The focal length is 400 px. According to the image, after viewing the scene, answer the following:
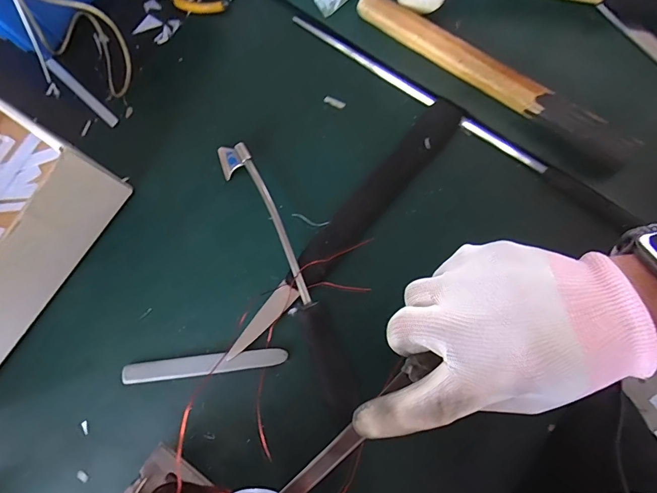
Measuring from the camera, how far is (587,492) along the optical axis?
0.39 metres

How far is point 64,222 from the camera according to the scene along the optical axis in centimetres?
30.5

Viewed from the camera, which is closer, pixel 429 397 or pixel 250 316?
pixel 429 397

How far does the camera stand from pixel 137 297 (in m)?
0.33

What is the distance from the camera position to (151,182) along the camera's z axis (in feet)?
1.18

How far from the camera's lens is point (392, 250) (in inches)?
12.78

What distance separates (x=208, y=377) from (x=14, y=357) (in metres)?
0.17

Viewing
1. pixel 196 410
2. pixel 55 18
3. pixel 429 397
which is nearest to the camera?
pixel 429 397

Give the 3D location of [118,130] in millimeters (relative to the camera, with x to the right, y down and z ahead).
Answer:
(-196, -107, 372)

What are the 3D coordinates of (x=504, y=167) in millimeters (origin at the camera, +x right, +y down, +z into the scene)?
(147, -66, 334)

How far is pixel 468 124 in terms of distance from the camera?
33.5cm

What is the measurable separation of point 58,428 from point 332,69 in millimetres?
378

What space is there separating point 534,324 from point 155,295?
282 millimetres

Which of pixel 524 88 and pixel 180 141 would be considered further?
pixel 180 141

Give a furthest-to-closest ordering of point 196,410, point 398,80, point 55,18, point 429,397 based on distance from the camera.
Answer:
point 55,18, point 398,80, point 196,410, point 429,397

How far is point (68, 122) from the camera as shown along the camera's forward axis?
38.2 centimetres

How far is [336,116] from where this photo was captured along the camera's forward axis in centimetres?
35.5

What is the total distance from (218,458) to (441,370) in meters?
0.20

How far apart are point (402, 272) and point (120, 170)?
0.27 meters

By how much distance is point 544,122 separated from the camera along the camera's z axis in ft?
1.06

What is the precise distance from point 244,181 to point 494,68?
8.90 inches

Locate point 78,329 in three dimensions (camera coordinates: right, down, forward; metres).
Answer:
(-0.211, 0.070, 0.337)

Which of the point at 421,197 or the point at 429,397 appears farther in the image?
the point at 421,197
